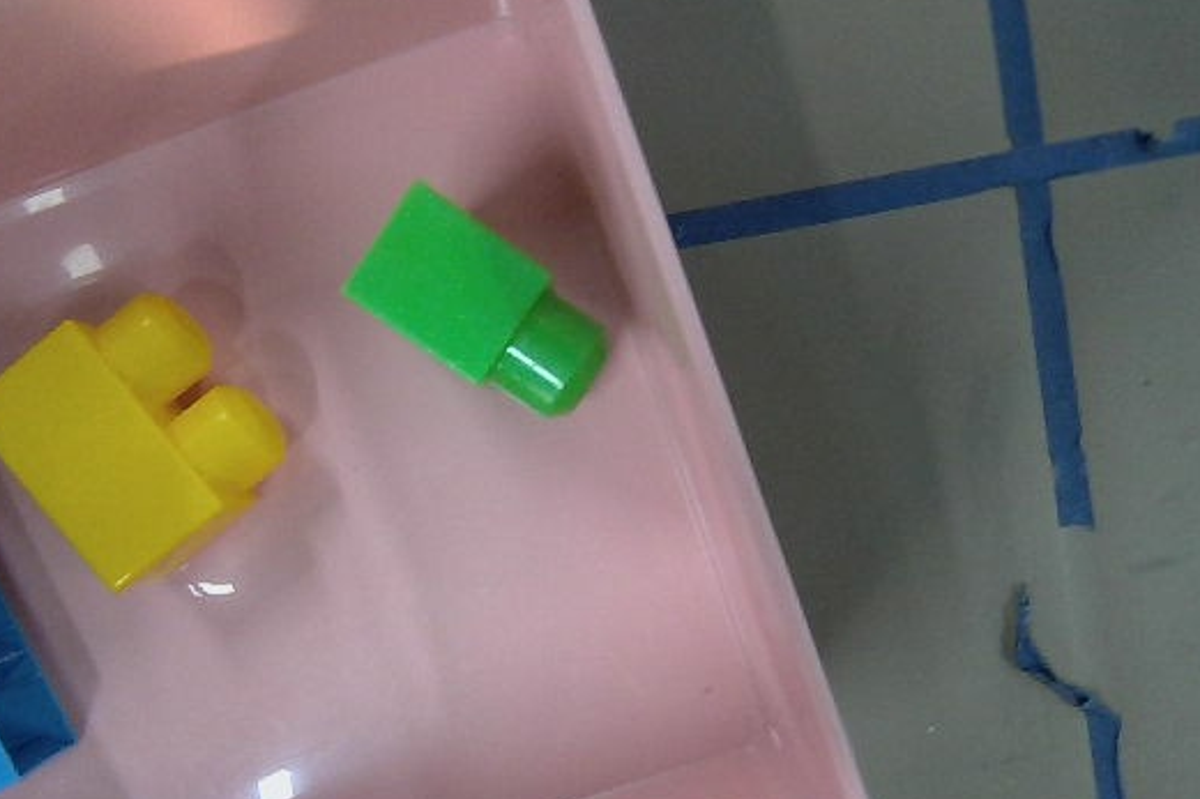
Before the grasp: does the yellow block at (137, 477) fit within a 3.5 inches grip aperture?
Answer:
yes
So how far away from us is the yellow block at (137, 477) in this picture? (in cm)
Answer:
27.6
